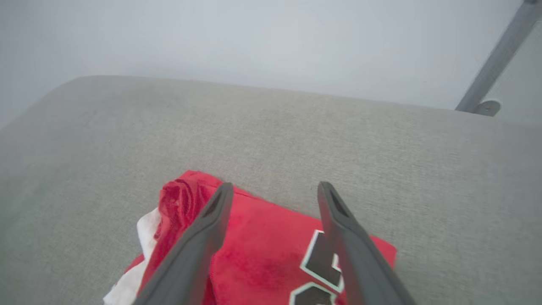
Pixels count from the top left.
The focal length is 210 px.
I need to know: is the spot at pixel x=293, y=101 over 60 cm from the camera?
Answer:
no
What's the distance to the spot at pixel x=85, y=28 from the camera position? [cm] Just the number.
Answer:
62.3
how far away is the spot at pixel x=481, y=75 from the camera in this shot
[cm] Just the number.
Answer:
40.2
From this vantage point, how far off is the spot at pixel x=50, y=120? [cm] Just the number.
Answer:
43.2
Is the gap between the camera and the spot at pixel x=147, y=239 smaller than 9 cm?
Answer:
no
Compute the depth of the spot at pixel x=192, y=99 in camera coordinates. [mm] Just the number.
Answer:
390
